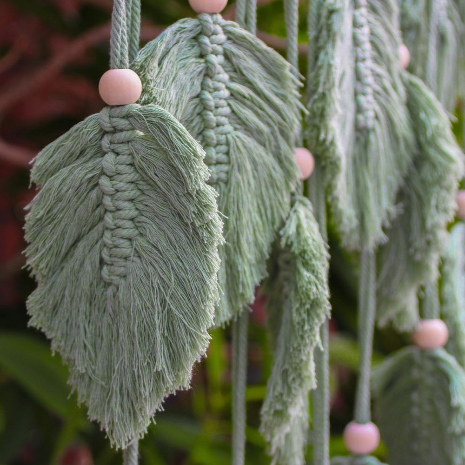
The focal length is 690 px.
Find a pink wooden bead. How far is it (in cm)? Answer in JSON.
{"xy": [120, 87], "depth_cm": 25.3}
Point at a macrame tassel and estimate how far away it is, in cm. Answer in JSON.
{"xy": [233, 134], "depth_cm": 27.5}
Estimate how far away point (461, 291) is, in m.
0.383
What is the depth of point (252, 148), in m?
0.277
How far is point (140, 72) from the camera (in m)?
0.262
